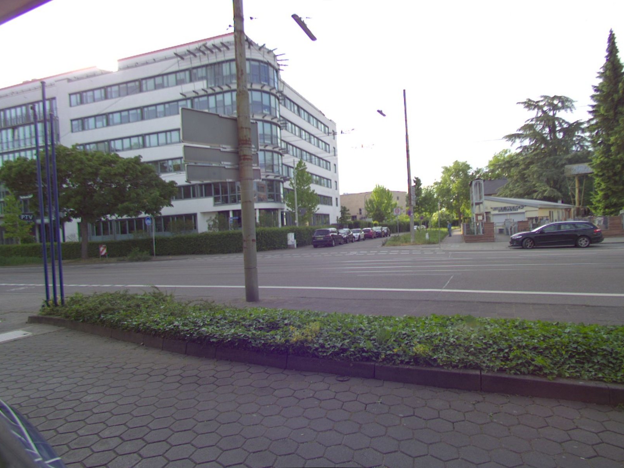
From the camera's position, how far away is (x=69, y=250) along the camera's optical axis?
39088 mm

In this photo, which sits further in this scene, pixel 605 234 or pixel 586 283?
pixel 605 234

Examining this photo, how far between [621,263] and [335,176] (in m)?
62.3

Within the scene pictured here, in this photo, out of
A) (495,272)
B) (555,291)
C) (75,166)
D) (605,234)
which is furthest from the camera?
(75,166)

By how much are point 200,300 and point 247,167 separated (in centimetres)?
364

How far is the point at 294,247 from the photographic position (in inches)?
1377

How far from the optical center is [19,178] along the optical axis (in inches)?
1210

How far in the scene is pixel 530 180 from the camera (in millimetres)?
66987

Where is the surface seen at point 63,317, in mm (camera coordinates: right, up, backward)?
(-4719, -1541, -7640)

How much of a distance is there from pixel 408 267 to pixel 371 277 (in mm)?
2873

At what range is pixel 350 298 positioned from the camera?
9974mm

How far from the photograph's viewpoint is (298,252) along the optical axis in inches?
1218

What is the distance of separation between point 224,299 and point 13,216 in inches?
1768

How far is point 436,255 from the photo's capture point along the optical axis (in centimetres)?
2106

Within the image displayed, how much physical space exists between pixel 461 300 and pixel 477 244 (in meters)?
20.2

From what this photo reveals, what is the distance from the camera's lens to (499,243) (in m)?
26.9

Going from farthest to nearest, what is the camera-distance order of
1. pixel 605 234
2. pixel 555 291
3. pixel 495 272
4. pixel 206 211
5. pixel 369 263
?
1. pixel 206 211
2. pixel 605 234
3. pixel 369 263
4. pixel 495 272
5. pixel 555 291

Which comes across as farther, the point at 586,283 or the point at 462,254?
the point at 462,254

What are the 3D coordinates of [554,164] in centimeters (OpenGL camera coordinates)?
(4426, 1224, -6893)

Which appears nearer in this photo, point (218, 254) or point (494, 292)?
point (494, 292)

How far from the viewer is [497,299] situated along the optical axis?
8.50 metres

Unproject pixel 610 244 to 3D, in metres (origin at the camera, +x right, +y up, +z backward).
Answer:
(17.70, -0.60, -22.25)

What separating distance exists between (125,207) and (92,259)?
11310 millimetres
